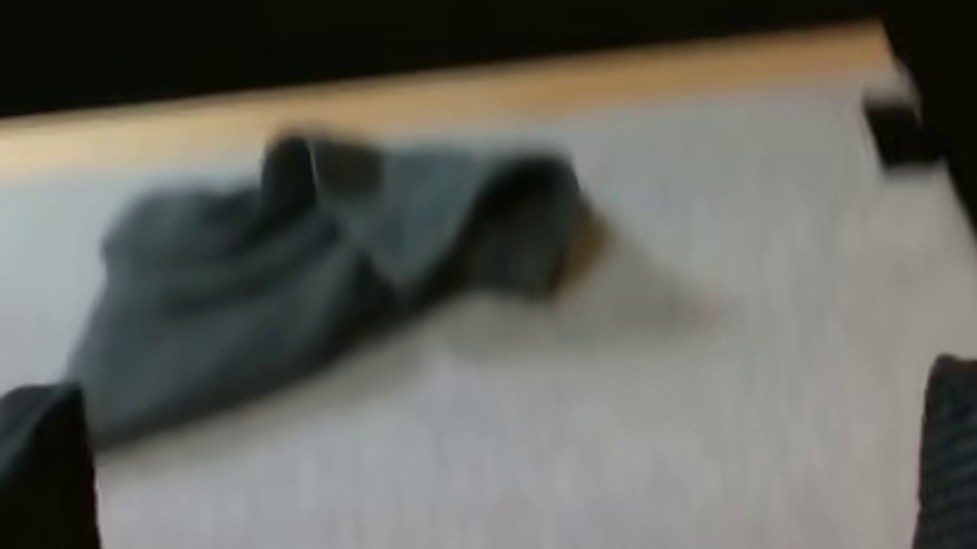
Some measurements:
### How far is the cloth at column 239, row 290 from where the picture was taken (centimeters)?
~68.1 cm

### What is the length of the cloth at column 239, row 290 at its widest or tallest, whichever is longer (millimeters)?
~248 mm

